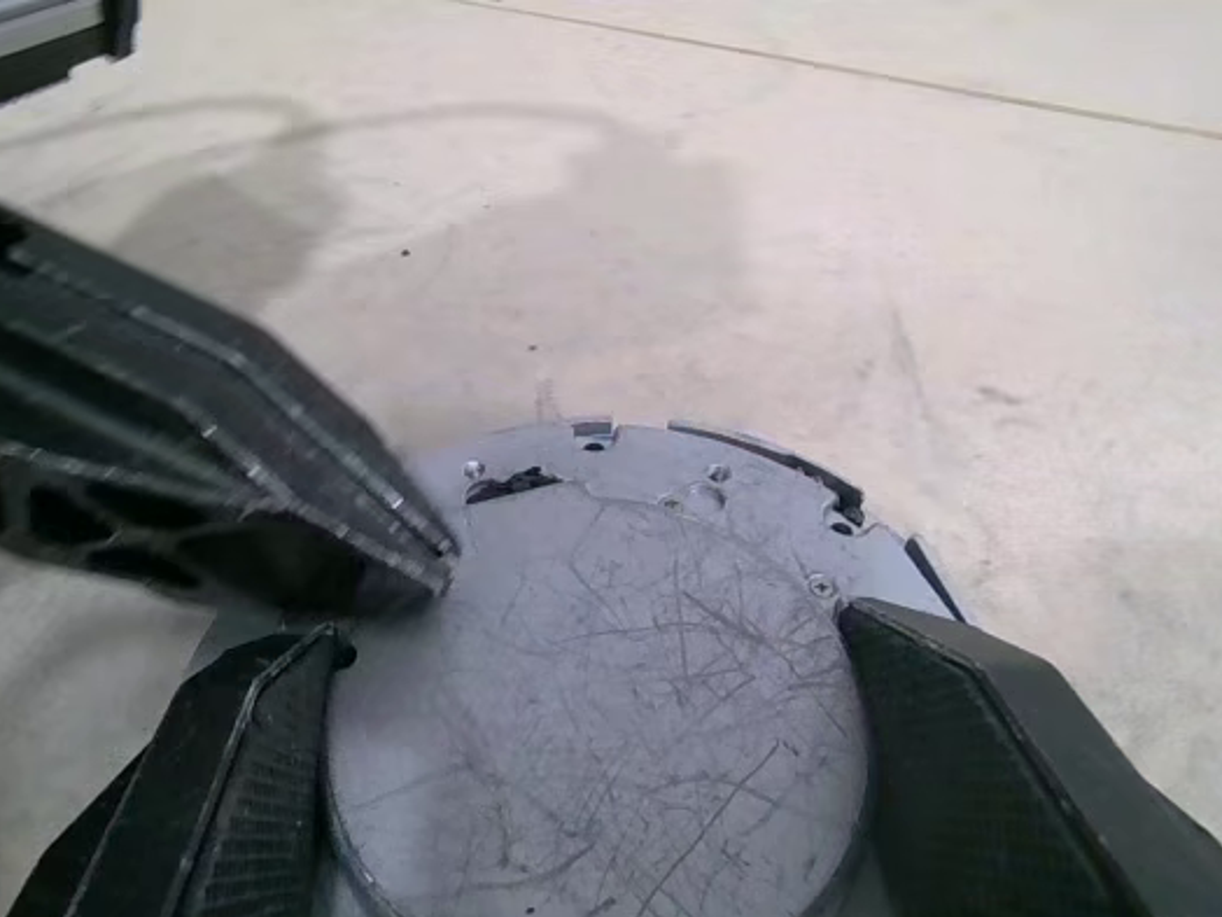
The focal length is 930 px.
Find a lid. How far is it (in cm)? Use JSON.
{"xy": [609, 747], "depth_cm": 9.2}
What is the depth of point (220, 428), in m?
0.083
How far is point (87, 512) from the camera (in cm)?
8.4
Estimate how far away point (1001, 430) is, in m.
0.151
